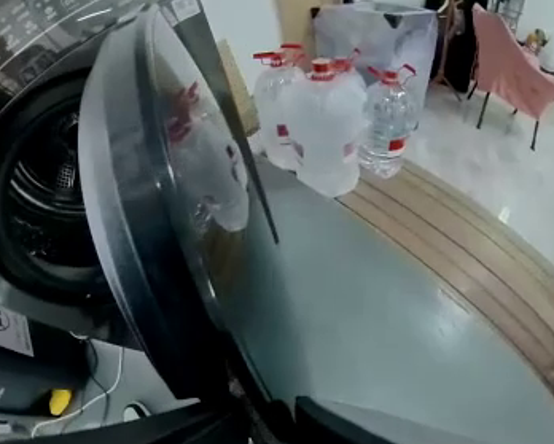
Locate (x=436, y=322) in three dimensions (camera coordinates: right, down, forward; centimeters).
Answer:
(47.2, 26.9, 58.4)

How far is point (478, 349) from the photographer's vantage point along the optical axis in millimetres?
510

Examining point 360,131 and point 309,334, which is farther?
point 360,131

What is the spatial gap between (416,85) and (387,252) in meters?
1.163

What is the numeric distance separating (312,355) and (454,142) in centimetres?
175.1

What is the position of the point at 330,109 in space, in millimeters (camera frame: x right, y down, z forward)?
(170, -372, 779)

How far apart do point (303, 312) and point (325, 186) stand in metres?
0.551

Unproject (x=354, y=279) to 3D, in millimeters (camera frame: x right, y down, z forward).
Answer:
(241, 171, 711)

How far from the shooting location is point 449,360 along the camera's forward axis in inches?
20.05

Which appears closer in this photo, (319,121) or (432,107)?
(319,121)

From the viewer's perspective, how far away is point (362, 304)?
65.6 cm

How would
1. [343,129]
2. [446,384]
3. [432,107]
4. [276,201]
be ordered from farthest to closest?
[432,107]
[276,201]
[343,129]
[446,384]

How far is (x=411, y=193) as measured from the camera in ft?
3.484

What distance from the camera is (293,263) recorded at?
0.777 m

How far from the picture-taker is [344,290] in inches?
27.30

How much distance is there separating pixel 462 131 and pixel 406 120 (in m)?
1.045

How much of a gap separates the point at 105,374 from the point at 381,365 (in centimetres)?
93.5

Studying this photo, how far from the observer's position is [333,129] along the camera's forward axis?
82.7cm

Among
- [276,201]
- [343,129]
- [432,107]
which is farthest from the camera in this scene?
[432,107]

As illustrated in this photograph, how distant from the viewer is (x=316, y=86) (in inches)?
30.07

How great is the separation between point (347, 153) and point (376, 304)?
57.0 centimetres

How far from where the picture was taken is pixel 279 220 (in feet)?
2.956

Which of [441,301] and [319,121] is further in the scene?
[319,121]
